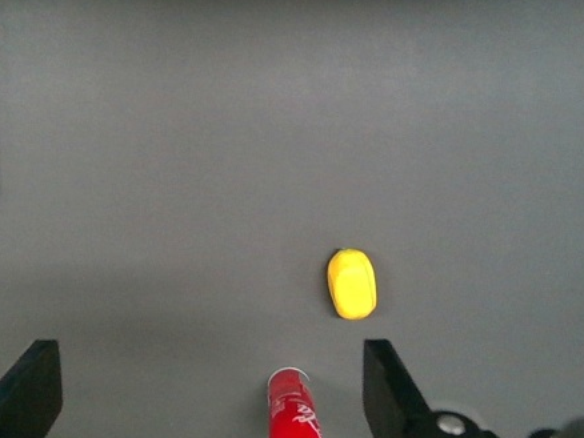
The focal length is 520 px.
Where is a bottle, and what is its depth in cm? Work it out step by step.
Location: (292, 432)
Opposite edges: (269, 430), (318, 429)
Size in pixels = sqrt((318 - 269)^2 + (430 - 429)^2) = 49 px
Real size: about 4.8 cm
Distance = focal length * real size / size in pixels = 520 * 4.8 / 49 = 50.9 cm
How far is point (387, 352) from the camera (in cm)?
13.2
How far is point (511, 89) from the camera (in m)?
0.584
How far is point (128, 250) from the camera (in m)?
0.608
